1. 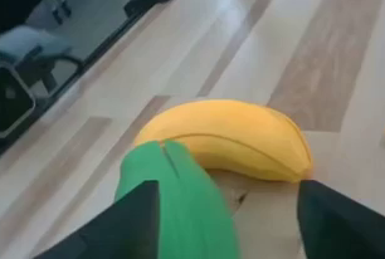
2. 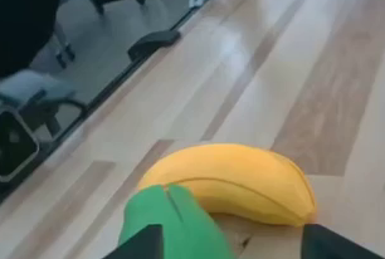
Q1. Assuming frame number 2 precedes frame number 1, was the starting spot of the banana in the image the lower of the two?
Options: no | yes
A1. yes

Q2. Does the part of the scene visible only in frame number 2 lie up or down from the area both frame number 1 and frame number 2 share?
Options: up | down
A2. up

